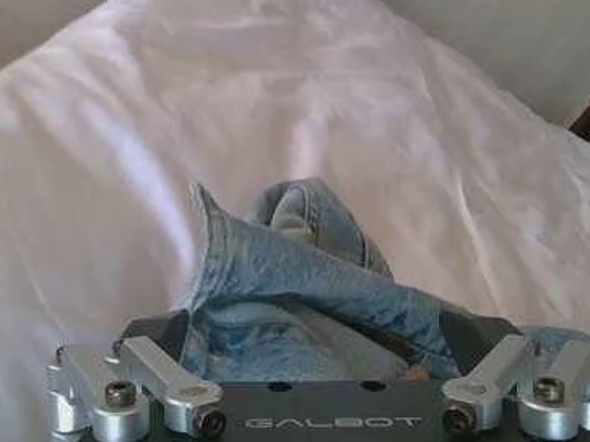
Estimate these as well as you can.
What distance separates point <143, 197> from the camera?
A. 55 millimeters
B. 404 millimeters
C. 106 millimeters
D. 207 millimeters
B.
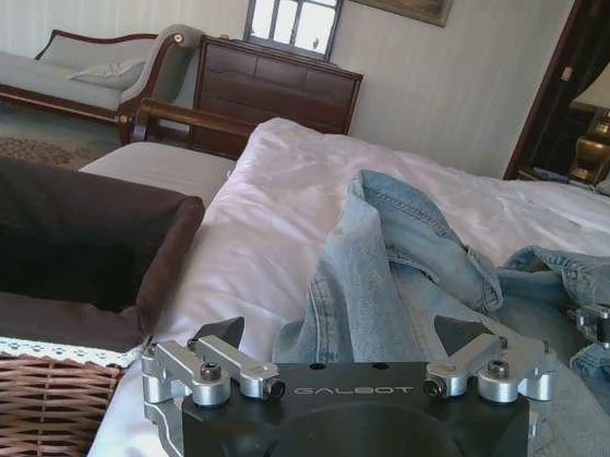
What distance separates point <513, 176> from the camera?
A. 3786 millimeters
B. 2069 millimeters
A.
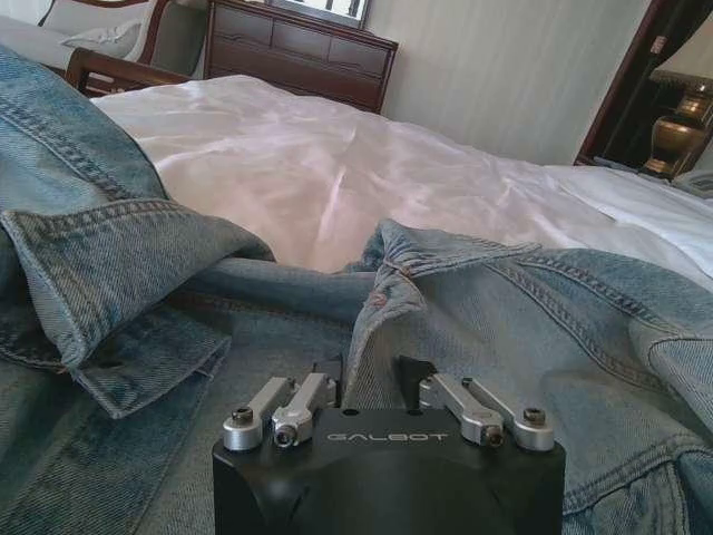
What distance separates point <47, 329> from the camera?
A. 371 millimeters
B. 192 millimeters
B.
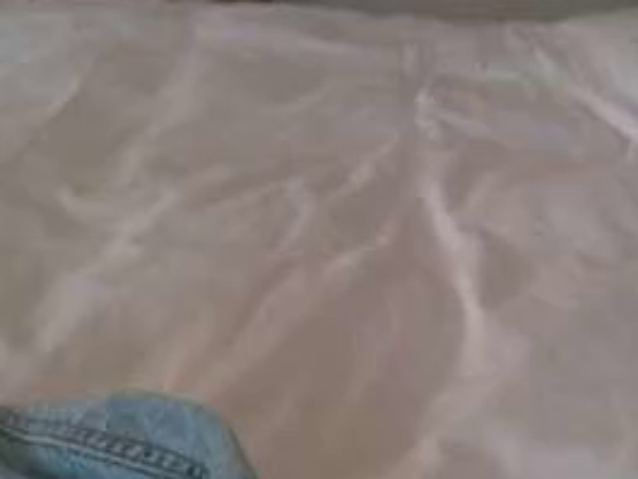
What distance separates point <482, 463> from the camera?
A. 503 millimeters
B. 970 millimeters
A.
